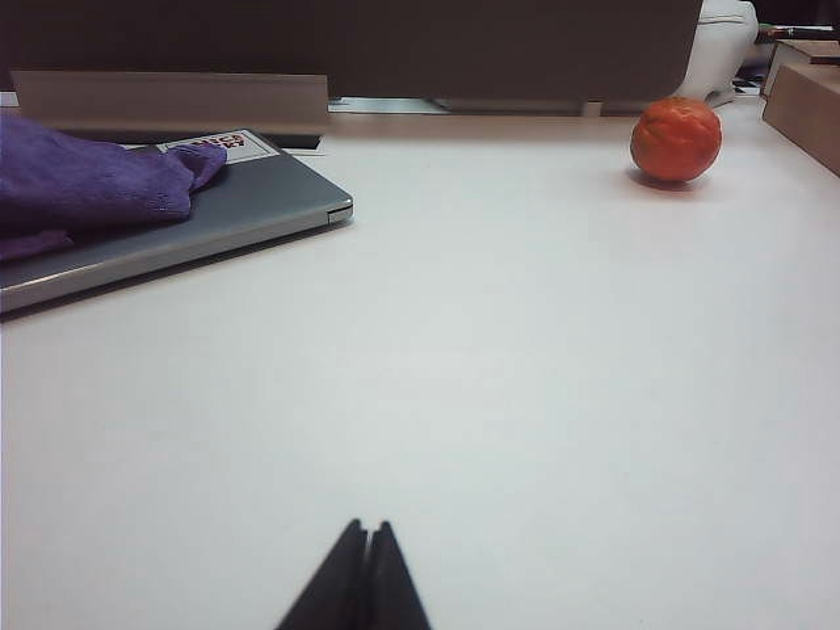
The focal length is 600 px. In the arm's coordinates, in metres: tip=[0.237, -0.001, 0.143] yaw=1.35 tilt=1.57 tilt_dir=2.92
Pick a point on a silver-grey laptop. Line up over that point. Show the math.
Silver-grey laptop: pixel (264, 197)
Going straight down, the gripper lands: below the image
Offset right in the image ≈ -0.129 m
Offset up in the image ≈ 0.388 m
Image right, in the arm's axes = (cos(yaw), sin(yaw)) = (cos(1.35), sin(1.35)) = (0.219, 0.976)
Image up, in the arm's axes = (-sin(yaw), cos(yaw)) = (-0.976, 0.219)
Move = offset right * image right + offset up * image up = -0.129 * (0.219, 0.976) + 0.388 * (-0.976, 0.219) = (-0.407, -0.041) m
Target = tip + move = (0.237, -0.001) + (-0.407, -0.041) = (-0.170, -0.042) m
Length of the move = sqrt((-0.407)^2 + (-0.041)^2) = 0.409 m
Lined up before the move (within 0.02 m)? 0.409 >= 0.02, so no
